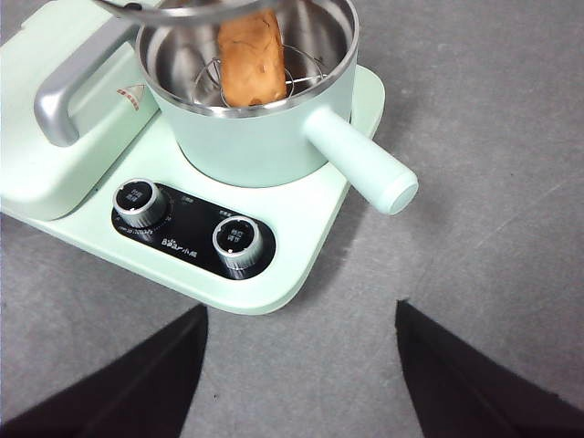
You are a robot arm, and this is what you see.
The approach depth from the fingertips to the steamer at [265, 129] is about 168 millimetres.
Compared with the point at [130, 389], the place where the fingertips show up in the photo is higher.
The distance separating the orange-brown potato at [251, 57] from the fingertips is 213 millimetres.
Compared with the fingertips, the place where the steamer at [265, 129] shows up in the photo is higher.
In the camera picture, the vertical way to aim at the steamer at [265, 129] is up.
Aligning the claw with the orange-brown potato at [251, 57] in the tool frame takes 33 millimetres to the left and 73 millimetres up.
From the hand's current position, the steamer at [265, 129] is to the left.
